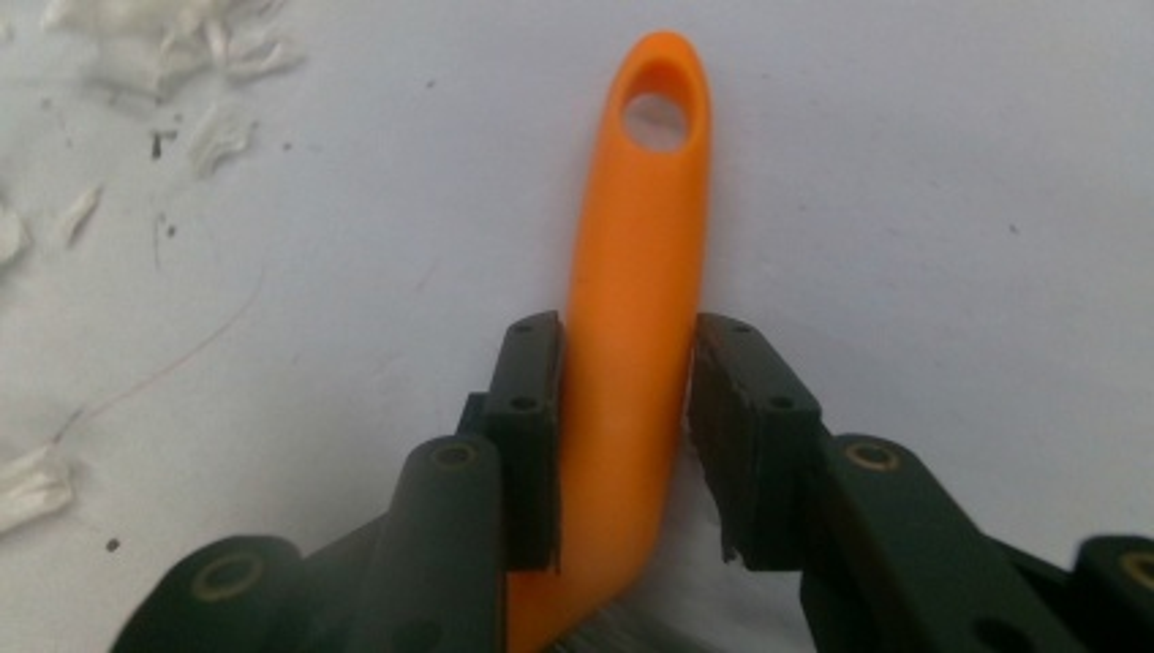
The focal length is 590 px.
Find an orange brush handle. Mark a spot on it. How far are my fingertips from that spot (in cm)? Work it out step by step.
Where the fingertips would meet: at (622, 371), depth ≈ 11.2 cm
Orange brush handle: at (638, 254), depth ≈ 9.3 cm
Forward = object depth - fingertip depth = 9.3 - 11.2 = -1.9 cm
Right of the fingertips ≈ 0.1 cm
Down from the fingertips ≈ -2.0 cm
Total distance = √(forward² + right² + down²) = √((-1.9)² + 0.1² + (-2.0)²) = 2.8 cm
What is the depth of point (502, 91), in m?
0.14
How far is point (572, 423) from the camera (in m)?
0.09
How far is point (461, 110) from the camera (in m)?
0.14
